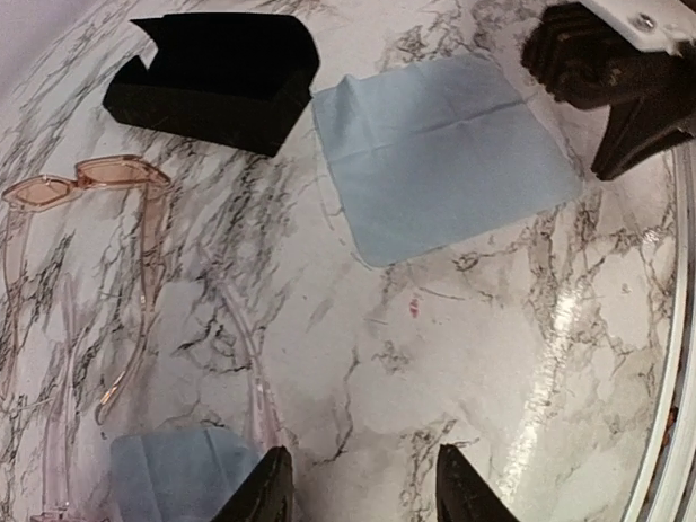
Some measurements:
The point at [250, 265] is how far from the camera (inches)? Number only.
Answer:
7.9
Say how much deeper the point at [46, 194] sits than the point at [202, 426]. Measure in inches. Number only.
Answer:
2.5
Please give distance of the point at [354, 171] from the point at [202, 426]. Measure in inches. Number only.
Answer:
6.4
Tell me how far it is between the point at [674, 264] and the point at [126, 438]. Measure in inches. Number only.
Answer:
13.1
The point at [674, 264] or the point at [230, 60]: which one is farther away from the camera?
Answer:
point at [230, 60]
